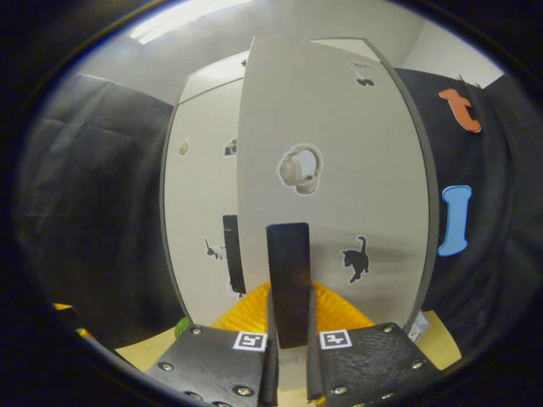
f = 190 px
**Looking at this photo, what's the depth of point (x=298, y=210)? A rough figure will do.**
14 centimeters.

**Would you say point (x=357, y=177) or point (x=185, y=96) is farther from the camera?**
Point (x=185, y=96).

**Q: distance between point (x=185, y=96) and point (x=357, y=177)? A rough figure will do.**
28 centimeters.

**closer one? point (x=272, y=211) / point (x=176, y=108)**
Point (x=272, y=211).

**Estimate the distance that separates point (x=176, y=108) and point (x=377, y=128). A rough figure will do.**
27 centimeters.

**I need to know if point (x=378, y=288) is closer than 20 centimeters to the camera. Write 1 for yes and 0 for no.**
1

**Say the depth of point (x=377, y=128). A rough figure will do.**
12 centimeters.

